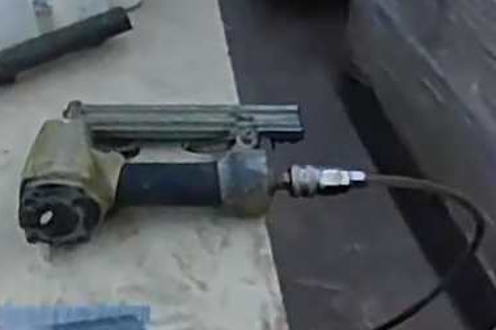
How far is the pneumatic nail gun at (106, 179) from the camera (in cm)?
65.6
